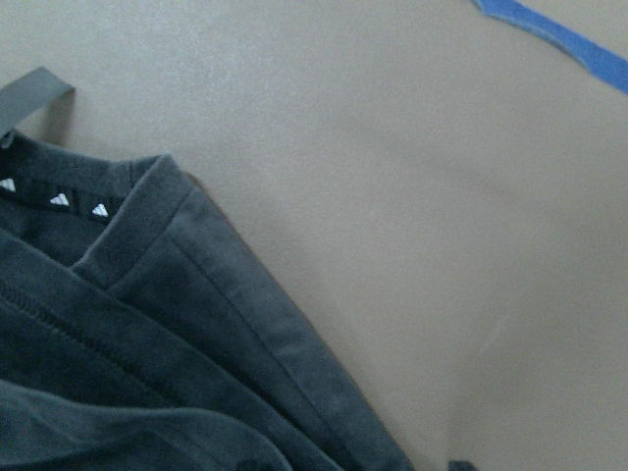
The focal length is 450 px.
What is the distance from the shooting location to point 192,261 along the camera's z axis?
0.160m

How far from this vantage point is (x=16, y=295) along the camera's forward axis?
0.161 m

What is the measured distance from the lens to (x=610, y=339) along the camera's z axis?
14.4cm

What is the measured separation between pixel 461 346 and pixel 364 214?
0.180 ft

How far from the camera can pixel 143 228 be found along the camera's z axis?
0.159 meters

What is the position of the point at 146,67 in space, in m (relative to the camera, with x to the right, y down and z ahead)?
(-0.066, -0.065, 0.177)

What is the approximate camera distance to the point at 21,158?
0.549 ft

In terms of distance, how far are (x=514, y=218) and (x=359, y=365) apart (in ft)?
0.236

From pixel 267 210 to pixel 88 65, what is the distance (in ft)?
0.313

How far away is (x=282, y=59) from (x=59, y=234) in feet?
0.345

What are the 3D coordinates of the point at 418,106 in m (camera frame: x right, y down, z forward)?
(0.036, -0.045, 0.160)

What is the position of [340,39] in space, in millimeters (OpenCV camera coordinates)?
(9, -71, 167)

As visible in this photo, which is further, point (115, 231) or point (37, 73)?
point (37, 73)

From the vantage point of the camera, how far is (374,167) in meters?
0.160

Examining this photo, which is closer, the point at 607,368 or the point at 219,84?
the point at 607,368

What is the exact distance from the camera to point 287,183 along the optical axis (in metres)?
0.165

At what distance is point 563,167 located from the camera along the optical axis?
5.94 inches

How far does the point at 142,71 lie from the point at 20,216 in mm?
72

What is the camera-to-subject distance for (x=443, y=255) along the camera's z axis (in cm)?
15.4

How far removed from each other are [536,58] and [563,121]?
0.078 feet
